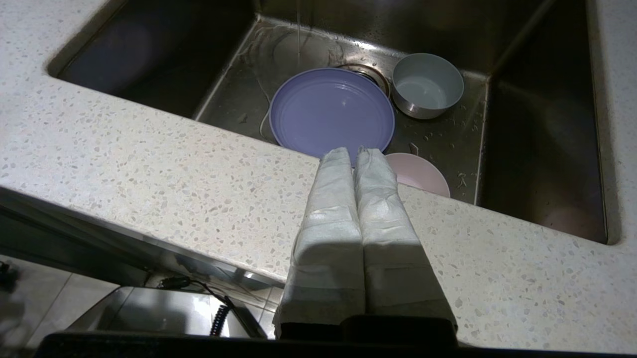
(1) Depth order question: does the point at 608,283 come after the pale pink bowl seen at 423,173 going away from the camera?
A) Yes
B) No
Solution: B
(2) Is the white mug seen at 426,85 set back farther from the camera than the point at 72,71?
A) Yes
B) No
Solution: A
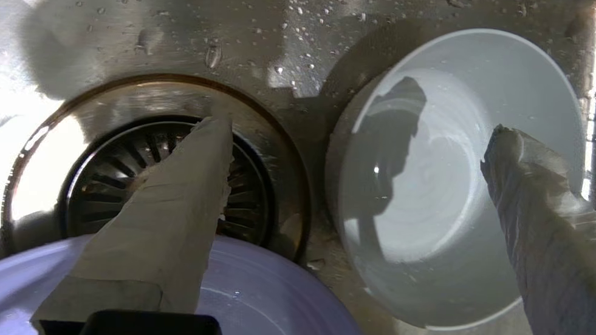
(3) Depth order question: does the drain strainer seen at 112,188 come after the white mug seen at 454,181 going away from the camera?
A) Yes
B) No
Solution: B
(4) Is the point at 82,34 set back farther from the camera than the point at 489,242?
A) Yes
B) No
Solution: B
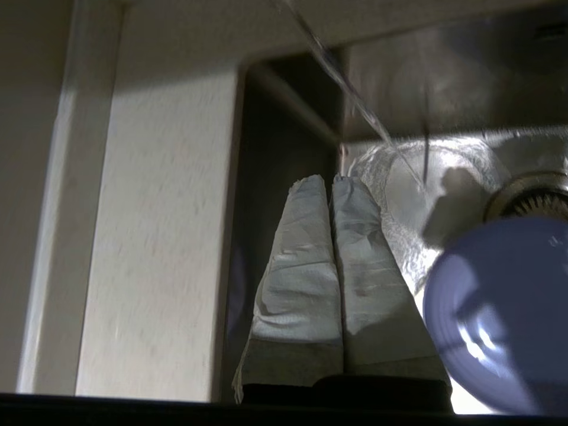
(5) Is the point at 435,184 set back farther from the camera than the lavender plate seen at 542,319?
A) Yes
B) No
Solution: A
